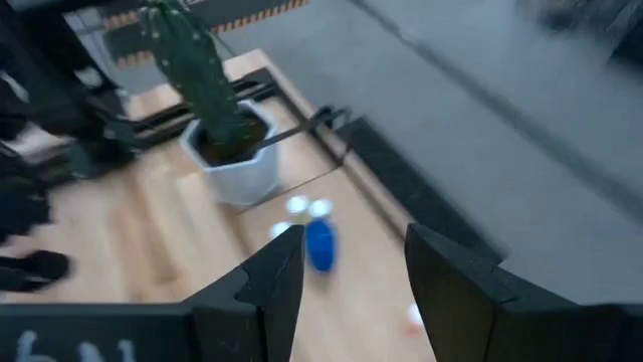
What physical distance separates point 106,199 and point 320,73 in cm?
174.4

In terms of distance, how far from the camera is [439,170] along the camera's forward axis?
1.680m

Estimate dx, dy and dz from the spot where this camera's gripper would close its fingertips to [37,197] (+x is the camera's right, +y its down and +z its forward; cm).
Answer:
(-26.9, -0.5, 18.2)

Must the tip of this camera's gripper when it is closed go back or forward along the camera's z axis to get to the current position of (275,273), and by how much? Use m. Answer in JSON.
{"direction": "back", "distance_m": 0.039}

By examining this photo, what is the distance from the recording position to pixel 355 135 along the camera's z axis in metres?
1.042

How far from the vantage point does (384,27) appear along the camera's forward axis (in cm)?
243.4

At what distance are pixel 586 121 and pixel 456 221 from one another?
162.0cm

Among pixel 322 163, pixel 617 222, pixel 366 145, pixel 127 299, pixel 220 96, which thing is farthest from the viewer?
pixel 617 222

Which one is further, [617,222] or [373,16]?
[373,16]

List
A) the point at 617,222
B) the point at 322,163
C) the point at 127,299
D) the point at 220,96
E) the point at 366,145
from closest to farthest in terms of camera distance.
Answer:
the point at 220,96
the point at 127,299
the point at 322,163
the point at 366,145
the point at 617,222

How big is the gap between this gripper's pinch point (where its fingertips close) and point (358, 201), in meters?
0.433

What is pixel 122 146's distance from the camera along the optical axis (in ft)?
2.077

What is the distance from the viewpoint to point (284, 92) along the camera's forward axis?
73.0 cm

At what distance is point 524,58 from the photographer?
221.6 centimetres

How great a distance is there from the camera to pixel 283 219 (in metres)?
0.522

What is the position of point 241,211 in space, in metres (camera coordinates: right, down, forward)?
(-0.147, 0.053, 0.580)

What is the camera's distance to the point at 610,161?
1.713 m

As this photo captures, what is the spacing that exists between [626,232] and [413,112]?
1.160m

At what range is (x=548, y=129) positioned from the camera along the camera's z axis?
1.843 m

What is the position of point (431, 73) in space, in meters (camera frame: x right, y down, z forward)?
(0.702, -0.708, 2.128)

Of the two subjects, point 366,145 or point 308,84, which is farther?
point 308,84

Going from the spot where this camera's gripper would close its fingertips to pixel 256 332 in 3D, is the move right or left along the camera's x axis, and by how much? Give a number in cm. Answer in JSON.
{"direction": "left", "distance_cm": 2.2}

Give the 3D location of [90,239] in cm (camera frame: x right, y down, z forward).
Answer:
(-39.8, 9.8, 55.1)

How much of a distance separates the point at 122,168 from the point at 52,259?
340 mm

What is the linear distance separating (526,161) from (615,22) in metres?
1.500

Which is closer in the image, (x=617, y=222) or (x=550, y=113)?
(x=617, y=222)

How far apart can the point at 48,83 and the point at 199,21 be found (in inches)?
12.69
